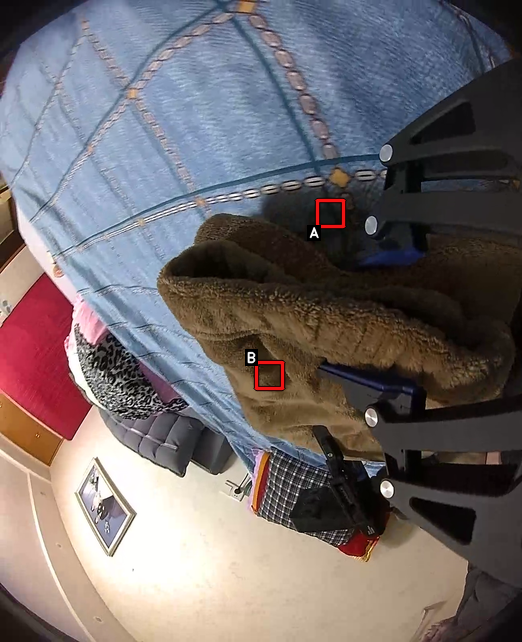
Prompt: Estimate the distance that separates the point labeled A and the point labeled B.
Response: 11.5 cm.

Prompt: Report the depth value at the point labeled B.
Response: 15.7 cm.

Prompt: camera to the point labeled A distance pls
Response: 15.1 cm.

